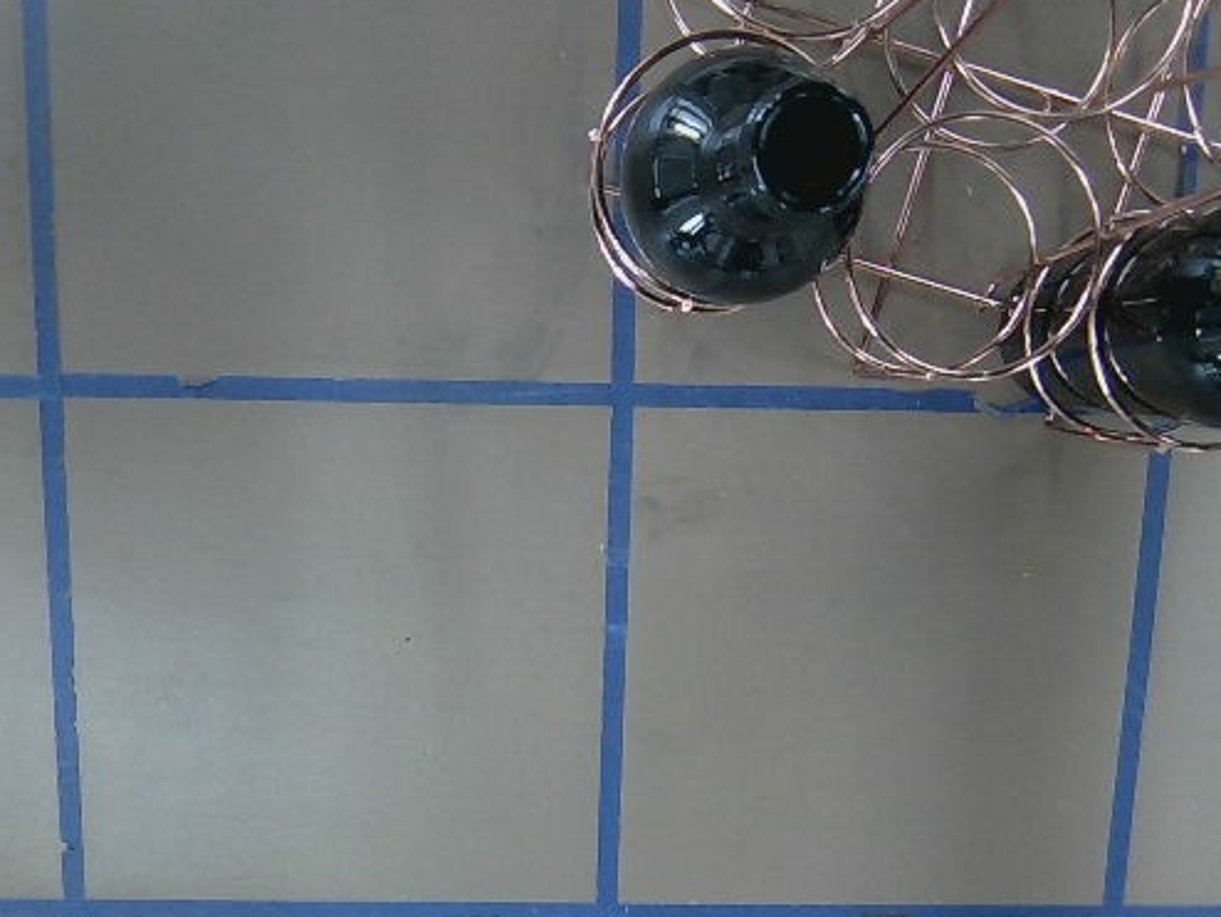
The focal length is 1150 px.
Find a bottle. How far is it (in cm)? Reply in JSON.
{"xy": [745, 156], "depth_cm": 24.1}
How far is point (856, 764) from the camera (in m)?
0.53
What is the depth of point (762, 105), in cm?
23.7
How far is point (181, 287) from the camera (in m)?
0.48
